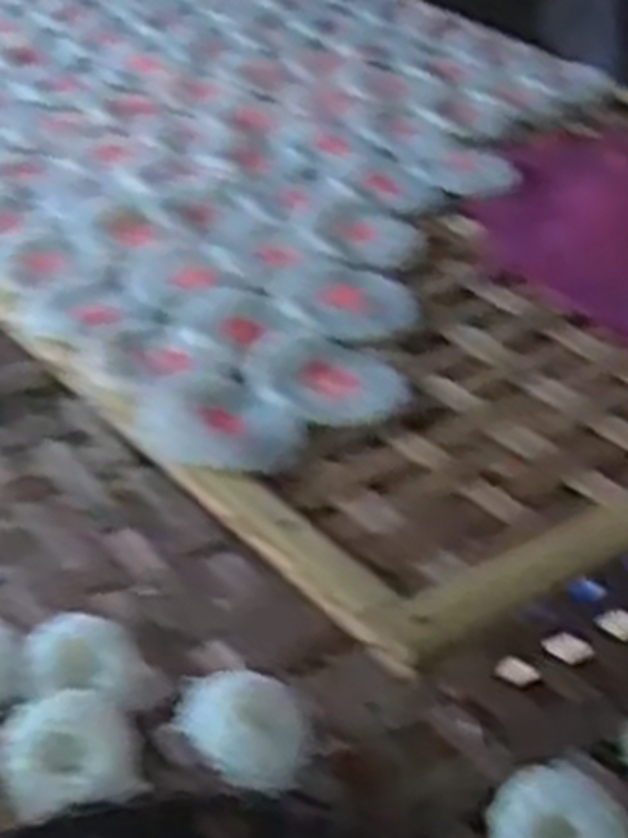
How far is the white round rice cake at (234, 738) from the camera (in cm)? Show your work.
Edges: (175, 726), (310, 726)
True size ≈ 5.7 cm
Size in pixels = 310 - 175 = 135 px
Focal length ≈ 1390 px
Depth = focal length · true size / size in pixels = 1390 · 5.7 / 135 = 58.7 cm
